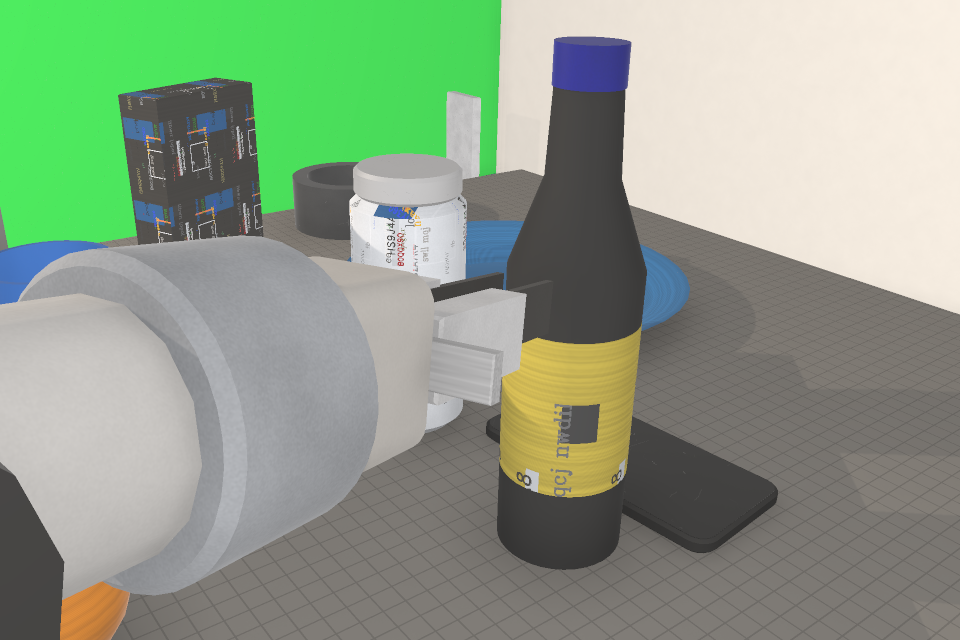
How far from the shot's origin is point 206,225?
66.3 cm

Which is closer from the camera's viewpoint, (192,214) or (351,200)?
(351,200)

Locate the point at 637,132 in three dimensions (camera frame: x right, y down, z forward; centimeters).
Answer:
(62.7, -74.7, 360.1)

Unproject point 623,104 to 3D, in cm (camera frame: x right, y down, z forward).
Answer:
(5.6, -8.5, 35.5)

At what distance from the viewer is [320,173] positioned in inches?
34.96

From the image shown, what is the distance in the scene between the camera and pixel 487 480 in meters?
0.482

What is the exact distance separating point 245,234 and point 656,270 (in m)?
0.327

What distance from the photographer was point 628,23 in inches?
137.86

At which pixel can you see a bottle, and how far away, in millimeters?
[588, 325], 367 millimeters

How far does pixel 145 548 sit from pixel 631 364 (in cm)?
25.4

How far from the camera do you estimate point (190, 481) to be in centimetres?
17.0

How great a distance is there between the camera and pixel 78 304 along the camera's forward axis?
0.171 meters

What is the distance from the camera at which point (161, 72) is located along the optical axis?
311.3 centimetres

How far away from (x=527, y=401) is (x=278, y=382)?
0.725 ft

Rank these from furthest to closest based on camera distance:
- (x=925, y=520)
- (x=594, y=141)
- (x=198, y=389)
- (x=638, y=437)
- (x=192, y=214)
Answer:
(x=192, y=214)
(x=638, y=437)
(x=925, y=520)
(x=594, y=141)
(x=198, y=389)

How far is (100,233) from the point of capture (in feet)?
10.344

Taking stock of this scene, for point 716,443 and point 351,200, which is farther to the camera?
point 716,443

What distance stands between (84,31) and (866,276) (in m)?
2.684
